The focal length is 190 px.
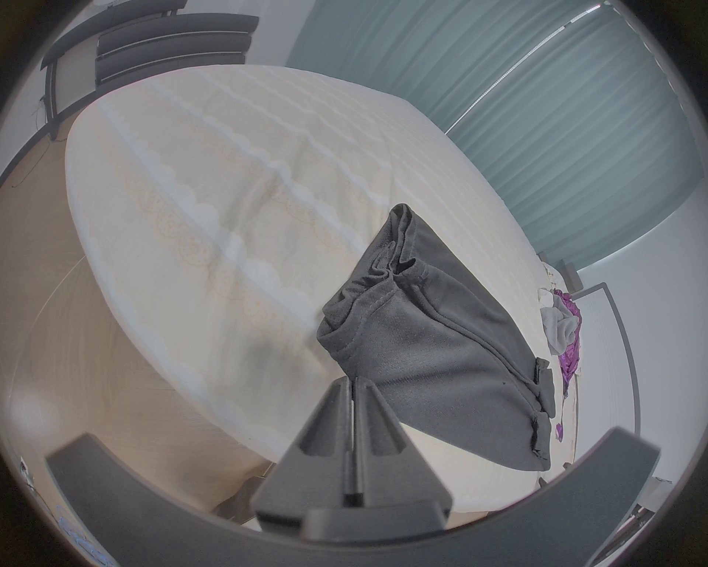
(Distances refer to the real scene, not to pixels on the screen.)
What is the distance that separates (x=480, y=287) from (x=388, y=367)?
191 mm

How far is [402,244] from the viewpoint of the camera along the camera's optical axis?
17.7 cm

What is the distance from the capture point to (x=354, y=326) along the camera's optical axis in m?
0.119

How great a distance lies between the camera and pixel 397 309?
0.146 meters

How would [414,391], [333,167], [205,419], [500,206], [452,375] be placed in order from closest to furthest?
[205,419] < [414,391] < [452,375] < [333,167] < [500,206]

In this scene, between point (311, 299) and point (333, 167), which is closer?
point (311, 299)

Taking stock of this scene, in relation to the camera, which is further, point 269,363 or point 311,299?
point 311,299

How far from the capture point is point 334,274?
5.49 inches

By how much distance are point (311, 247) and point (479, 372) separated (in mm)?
222

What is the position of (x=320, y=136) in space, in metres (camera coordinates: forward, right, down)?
(0.206, -0.041, -0.188)

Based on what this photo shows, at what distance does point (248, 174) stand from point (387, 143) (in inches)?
11.39

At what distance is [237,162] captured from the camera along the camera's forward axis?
129mm

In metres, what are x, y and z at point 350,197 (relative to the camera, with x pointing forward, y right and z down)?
(0.183, -0.003, -0.086)

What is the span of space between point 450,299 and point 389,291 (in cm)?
9.3

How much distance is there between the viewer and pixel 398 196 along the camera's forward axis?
235 millimetres

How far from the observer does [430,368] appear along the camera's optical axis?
152mm

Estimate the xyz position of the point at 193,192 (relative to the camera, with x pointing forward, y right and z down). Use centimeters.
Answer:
(10.3, -11.2, -6.5)

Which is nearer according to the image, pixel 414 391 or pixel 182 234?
pixel 182 234

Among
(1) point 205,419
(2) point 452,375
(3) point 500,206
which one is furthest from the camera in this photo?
(3) point 500,206

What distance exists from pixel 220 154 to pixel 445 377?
28.3 centimetres

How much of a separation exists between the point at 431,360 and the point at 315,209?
16.3 cm

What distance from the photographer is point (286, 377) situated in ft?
0.321

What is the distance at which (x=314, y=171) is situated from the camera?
6.76 inches
